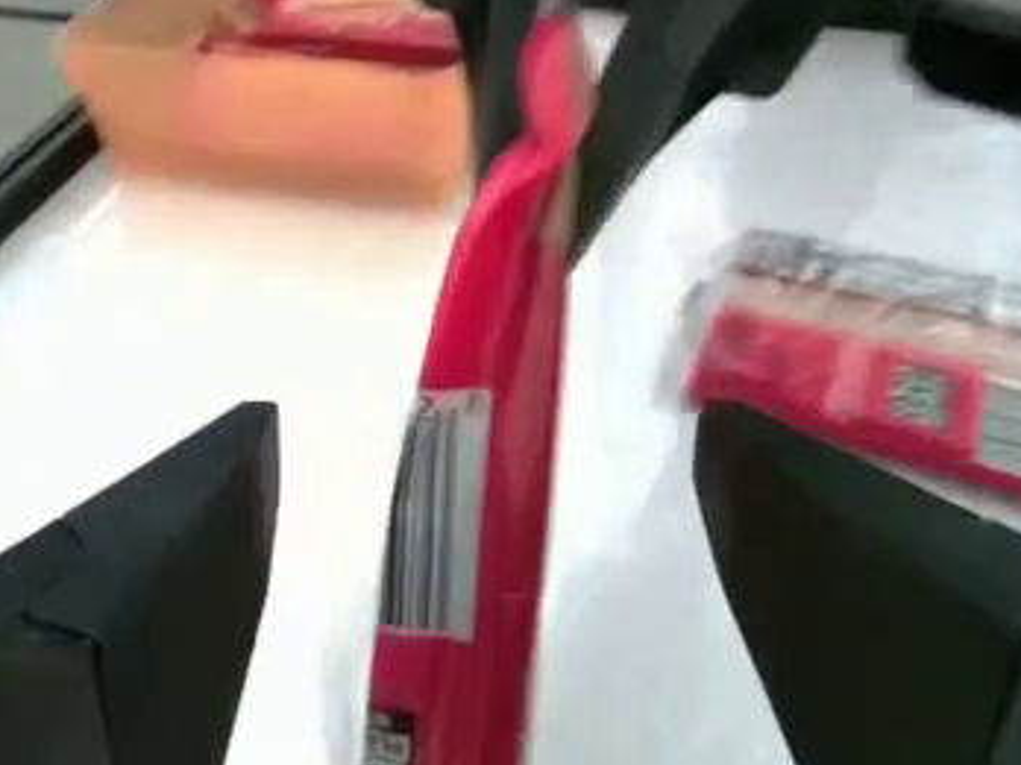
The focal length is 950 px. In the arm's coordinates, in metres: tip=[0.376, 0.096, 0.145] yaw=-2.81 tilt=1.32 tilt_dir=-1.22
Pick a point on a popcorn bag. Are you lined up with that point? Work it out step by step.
Popcorn bag: pixel (919, 361)
Where the gripper would land, going straight down: below the picture
Offset right in the picture ≈ 0.152 m
Offset up in the picture ≈ 0.165 m
Picture right, in the arm's axes = (cos(yaw), sin(yaw)) = (cos(-2.81), sin(-2.81)) = (-0.946, -0.326)
Picture up, in the arm's axes = (-sin(yaw), cos(yaw)) = (0.326, -0.946)
Move = offset right × picture right + offset up × picture up = 0.152 × (-0.946, -0.326) + 0.165 × (0.326, -0.946) = (-0.090, -0.206) m
Goal = tip + move = (0.376, 0.096) + (-0.090, -0.206) = (0.286, -0.110) m
Distance to move = √((-0.090)² + (-0.206)²) = 0.225 m
Lined up (within 0.02 m)? 0.225 ≥ 0.02, so no
